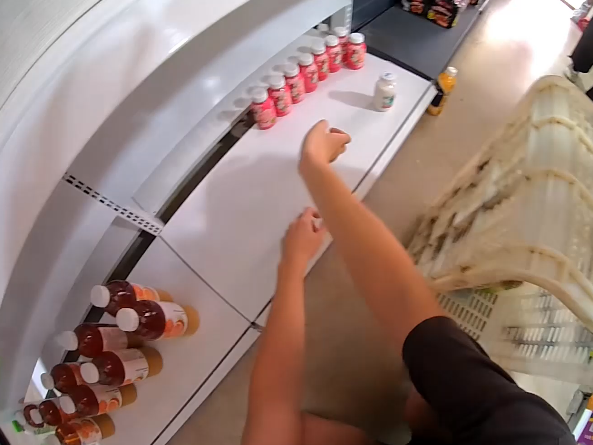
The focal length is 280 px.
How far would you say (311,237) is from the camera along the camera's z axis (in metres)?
0.546

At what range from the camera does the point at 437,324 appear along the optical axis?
0.789 feet

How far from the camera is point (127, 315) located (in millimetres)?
383

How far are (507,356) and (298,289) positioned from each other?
0.587m

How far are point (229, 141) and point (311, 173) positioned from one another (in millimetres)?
548

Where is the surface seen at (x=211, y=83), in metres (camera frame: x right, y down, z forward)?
(-0.173, -0.280, 0.496)

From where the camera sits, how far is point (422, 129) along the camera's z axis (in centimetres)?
85.9

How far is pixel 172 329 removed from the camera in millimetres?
481

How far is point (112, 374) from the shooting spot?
409 millimetres

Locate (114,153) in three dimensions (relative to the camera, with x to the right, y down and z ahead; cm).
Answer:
(-32.6, -12.0, 41.0)

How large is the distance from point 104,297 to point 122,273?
0.279 meters

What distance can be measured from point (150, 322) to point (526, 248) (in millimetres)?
556

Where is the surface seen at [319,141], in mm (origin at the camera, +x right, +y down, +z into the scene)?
(38, -134, 448)

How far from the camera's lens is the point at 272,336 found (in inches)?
15.24

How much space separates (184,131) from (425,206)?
66.6 centimetres

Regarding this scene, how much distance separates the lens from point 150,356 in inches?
21.90

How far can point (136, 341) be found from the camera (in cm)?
54.6

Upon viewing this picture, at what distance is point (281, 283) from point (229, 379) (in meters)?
0.325
